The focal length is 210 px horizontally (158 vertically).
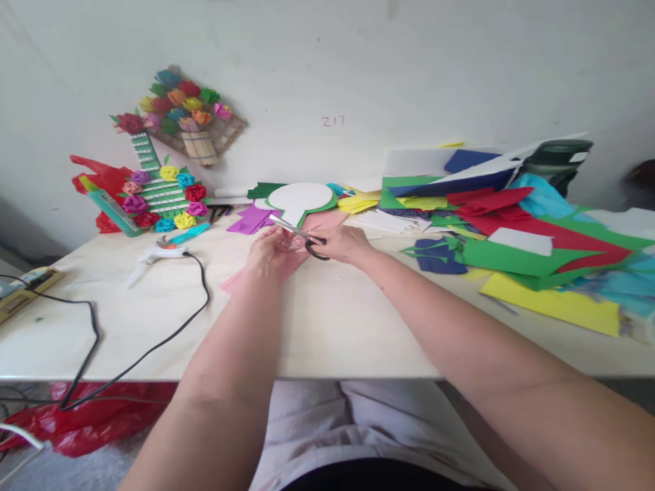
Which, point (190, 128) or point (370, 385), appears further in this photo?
point (190, 128)

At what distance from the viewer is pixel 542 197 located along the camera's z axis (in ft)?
1.560

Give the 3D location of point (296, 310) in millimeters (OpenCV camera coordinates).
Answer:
(-47, 127, 308)

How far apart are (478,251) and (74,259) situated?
0.881 m

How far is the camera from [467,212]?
45.7 cm

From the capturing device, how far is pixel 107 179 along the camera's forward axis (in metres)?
0.475

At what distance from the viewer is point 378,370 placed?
0.807ft

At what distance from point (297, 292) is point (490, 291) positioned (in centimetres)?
27.5

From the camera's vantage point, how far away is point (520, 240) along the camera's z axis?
42.4 cm

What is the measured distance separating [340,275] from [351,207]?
1.027 feet

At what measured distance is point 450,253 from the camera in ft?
1.361

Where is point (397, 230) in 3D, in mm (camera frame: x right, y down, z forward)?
(147, -45, 502)

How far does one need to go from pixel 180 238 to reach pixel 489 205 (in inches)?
26.66

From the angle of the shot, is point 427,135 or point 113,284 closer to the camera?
point 113,284

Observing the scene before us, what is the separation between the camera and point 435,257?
1.364ft

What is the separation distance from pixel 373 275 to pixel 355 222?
0.274 m

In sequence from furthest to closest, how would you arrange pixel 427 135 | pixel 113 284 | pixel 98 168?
pixel 427 135, pixel 98 168, pixel 113 284

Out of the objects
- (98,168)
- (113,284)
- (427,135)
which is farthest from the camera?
(427,135)

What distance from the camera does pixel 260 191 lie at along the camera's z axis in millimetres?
676

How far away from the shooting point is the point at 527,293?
343mm

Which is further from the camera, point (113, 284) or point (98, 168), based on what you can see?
point (98, 168)

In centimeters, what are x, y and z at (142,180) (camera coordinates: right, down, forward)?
(-50.6, -23.7, 50.3)

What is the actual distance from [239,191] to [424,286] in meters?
0.666
